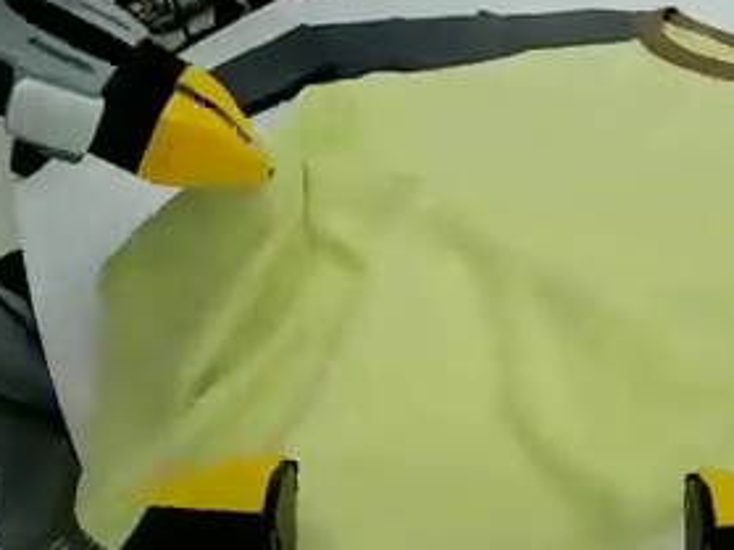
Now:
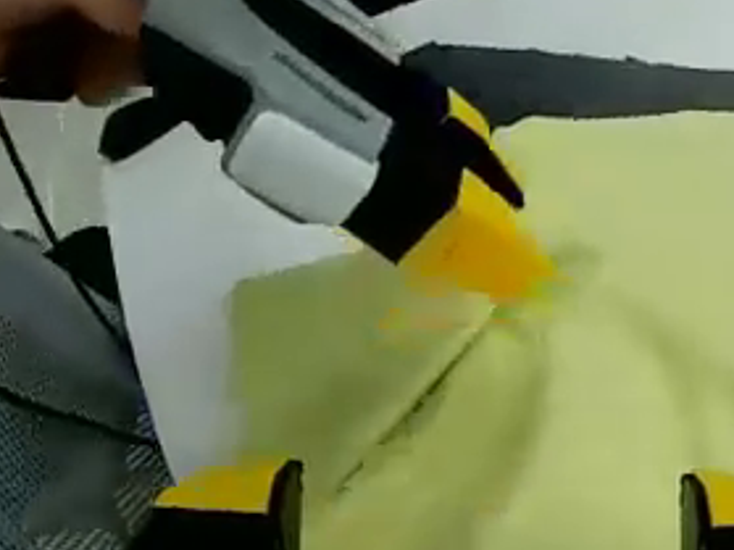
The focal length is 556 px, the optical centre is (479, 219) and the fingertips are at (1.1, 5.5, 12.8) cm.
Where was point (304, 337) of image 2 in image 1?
[161, 291]
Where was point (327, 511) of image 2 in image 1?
[175, 425]
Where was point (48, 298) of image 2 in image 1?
out of view
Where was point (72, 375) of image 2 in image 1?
out of view
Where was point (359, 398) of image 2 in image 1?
[201, 331]
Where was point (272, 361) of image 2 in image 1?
[134, 316]
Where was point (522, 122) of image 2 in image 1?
[363, 77]
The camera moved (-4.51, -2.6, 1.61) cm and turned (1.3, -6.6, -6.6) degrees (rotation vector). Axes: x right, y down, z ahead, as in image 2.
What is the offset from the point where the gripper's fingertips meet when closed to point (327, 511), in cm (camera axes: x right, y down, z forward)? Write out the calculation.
Match in image 1: (175, 425)
Lens distortion: too large to triangulate
Depth ≈ 16.1 cm
Right of the camera ≈ -5.0 cm
Down from the camera ≈ 9.7 cm
Offset = (right, down, depth) − fingertips = (-5.0, 9.7, 16.1) − (1.1, 5.5, 12.8) = (-6.1, 4.2, 3.3) cm
Is that point where the fingertips would close? no
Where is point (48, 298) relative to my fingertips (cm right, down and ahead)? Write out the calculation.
Match in image 1: out of view, so can't triangulate
Depth ≈ 22.1 cm
Right of the camera ≈ -22.2 cm
Down from the camera ≈ 4.1 cm
Offset = (right, down, depth) − fingertips = (-22.2, 4.1, 22.1) − (1.1, 5.5, 12.8) = (-23.3, -1.4, 9.3) cm
Is that point where the fingertips would close? no
